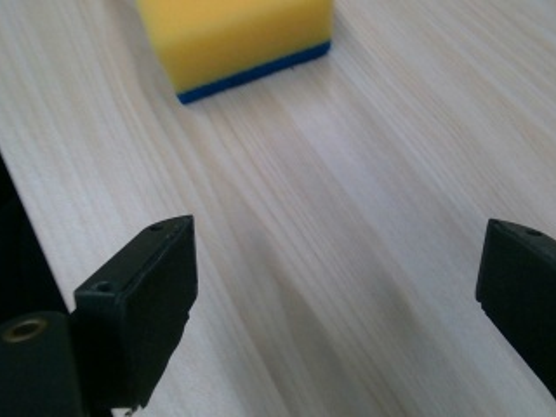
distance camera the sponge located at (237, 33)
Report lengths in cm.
13.7 cm

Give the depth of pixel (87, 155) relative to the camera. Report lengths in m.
0.158 m

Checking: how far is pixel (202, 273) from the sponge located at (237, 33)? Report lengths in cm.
8.8 cm

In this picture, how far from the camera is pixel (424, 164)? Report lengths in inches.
5.8 in

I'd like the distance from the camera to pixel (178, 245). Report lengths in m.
0.084 m

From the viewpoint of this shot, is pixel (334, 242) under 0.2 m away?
yes

